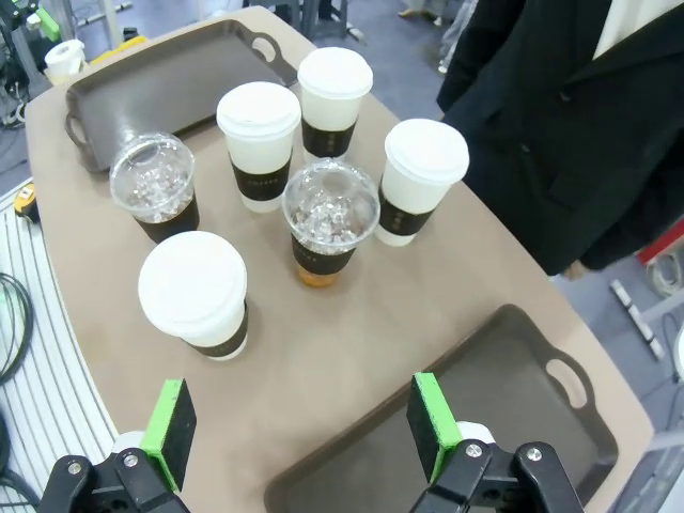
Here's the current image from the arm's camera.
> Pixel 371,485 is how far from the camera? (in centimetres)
I'd estimate 37.4 centimetres.
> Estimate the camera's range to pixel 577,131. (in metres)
Roughly 0.447 metres from the viewpoint.
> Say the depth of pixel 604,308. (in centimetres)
It's about 163.8 centimetres away.
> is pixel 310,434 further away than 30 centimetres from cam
yes
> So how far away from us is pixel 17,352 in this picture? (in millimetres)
It's about 489 millimetres away.
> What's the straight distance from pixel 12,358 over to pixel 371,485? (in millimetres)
~624 millimetres
